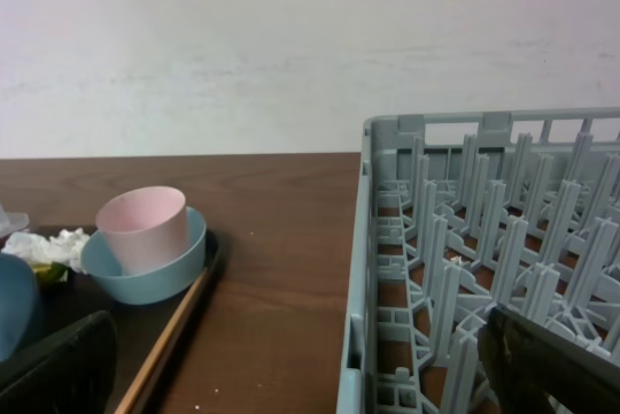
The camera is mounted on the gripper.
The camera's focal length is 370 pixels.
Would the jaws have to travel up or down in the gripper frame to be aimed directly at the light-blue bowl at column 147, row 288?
It's down in the gripper's frame.
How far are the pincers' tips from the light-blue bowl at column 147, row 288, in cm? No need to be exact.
Around 26 cm to the light-blue bowl at column 147, row 288.
